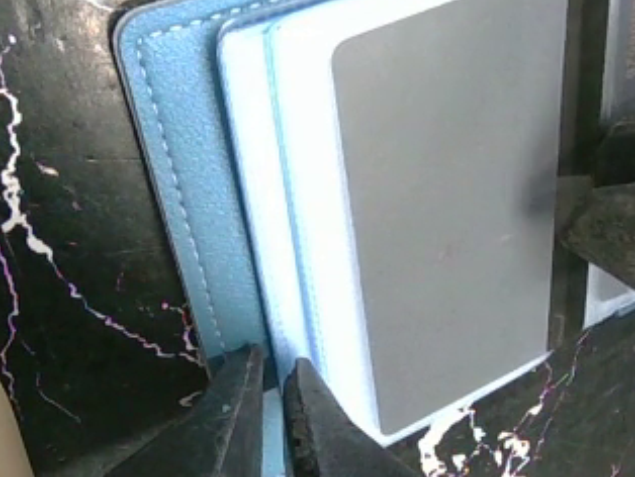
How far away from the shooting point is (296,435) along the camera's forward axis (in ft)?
0.369

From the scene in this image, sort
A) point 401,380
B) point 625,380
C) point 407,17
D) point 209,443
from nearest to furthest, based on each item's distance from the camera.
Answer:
1. point 209,443
2. point 407,17
3. point 401,380
4. point 625,380

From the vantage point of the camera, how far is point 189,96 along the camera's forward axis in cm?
11.7

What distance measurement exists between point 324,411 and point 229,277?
33mm

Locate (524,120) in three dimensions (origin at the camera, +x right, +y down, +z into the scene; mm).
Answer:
(36, -21, 142)

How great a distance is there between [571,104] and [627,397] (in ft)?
0.370

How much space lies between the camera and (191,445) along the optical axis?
97 mm

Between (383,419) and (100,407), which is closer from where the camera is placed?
(100,407)

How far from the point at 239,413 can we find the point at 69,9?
0.199 ft

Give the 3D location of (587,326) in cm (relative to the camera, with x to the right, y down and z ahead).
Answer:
(6.1, 2.0, 18.1)

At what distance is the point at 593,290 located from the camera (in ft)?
0.574

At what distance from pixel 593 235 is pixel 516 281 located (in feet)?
0.070

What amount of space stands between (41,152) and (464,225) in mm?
75

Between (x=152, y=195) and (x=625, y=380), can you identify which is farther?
(x=625, y=380)

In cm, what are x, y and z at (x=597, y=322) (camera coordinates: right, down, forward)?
(7.0, 2.1, 20.1)

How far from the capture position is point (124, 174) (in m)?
0.121

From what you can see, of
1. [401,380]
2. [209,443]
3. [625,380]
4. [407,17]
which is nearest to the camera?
[209,443]

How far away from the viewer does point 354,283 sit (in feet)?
0.458

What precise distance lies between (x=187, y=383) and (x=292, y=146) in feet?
0.169

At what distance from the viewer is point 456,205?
0.469 ft

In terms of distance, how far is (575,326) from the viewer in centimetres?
17.7

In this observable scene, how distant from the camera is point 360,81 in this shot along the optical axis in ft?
0.400
